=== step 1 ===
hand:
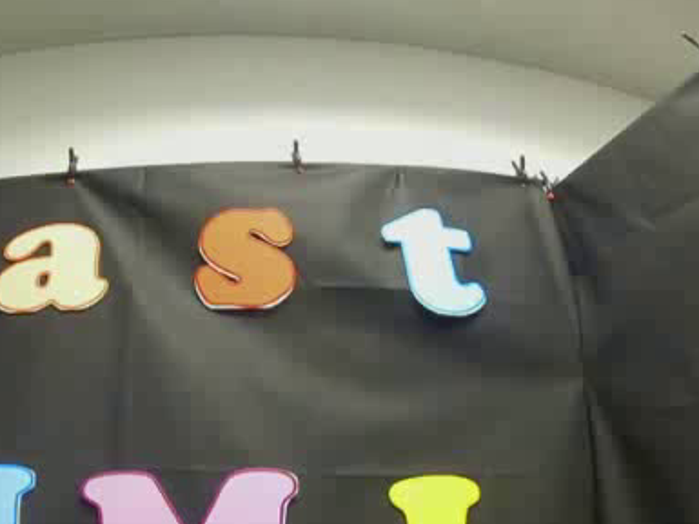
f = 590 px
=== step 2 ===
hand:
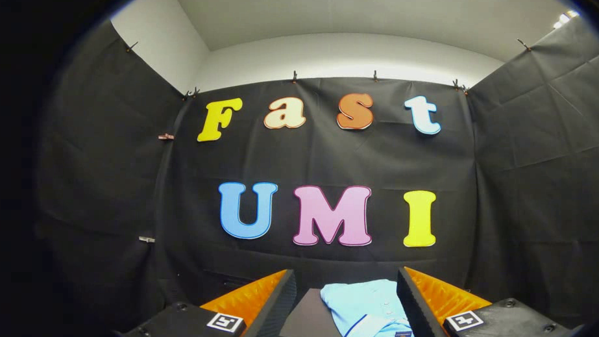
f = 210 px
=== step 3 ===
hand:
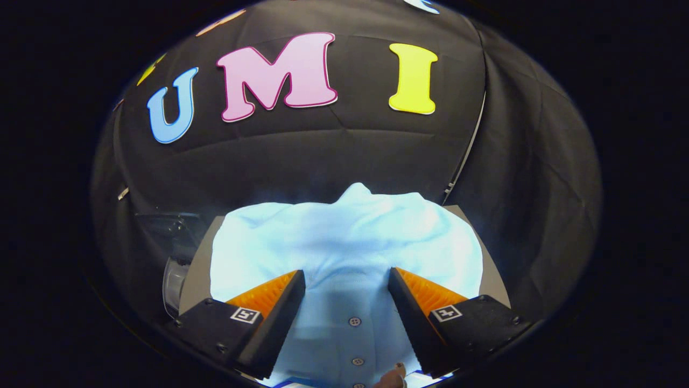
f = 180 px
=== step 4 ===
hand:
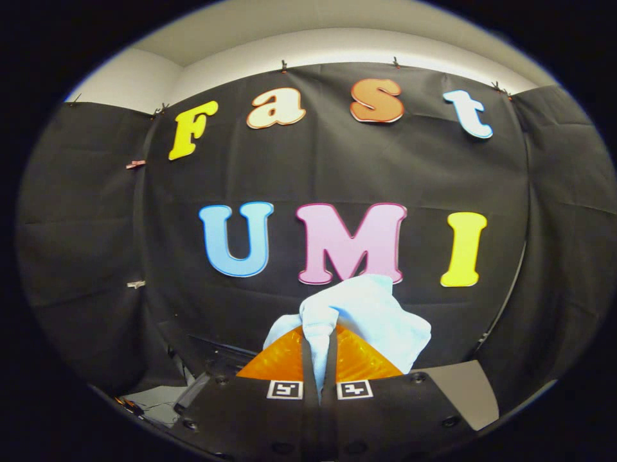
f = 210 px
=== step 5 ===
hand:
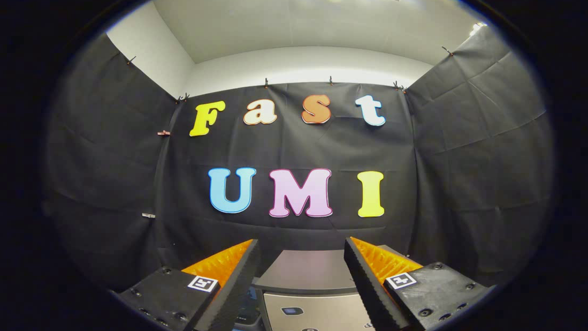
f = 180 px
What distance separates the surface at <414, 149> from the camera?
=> 3.1 feet.
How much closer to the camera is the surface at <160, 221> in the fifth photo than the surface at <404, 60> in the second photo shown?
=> 1.4 feet.
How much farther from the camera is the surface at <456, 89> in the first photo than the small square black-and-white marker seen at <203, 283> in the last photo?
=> 6.3 feet.
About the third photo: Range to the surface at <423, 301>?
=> 0.3 feet.
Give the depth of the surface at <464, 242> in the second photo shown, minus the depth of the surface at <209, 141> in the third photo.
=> 1.0 feet.
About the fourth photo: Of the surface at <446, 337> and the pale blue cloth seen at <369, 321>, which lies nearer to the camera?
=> The pale blue cloth seen at <369, 321>.
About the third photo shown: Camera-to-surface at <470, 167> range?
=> 1.8 feet.
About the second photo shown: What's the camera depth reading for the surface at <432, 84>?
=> 3.3 feet.
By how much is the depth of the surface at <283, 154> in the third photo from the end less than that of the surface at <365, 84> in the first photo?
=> 4.6 feet.
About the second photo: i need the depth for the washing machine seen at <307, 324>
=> 1.1 feet.
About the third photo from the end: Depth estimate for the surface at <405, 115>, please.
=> 1.4 feet.
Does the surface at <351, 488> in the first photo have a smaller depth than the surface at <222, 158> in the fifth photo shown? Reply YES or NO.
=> YES.
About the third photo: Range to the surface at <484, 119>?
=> 1.4 feet.
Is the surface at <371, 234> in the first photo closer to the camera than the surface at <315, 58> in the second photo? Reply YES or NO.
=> YES.
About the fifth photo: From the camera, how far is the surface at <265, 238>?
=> 2.9 feet.
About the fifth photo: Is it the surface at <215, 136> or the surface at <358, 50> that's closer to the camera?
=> The surface at <215, 136>.
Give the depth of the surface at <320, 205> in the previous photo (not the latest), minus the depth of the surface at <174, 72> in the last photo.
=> -2.2 feet.
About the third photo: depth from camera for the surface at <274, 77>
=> 1.0 feet.
